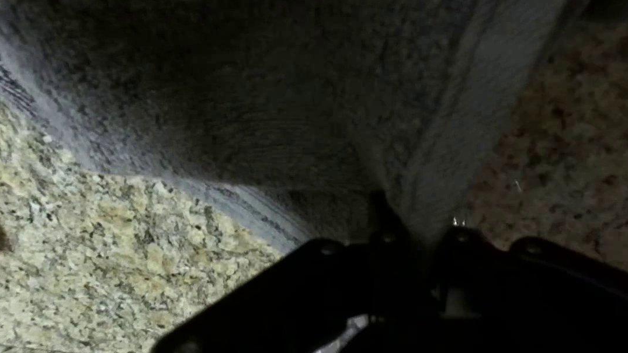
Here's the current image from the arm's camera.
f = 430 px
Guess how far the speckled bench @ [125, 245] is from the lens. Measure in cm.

30.6

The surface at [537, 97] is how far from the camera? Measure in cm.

21.1

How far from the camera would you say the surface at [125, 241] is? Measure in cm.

30.2

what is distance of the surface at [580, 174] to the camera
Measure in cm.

23.3

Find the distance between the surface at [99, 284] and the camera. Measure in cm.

33.4

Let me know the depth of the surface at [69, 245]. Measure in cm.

31.2

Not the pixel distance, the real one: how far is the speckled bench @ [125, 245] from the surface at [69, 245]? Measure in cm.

4.3

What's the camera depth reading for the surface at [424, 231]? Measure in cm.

14.8

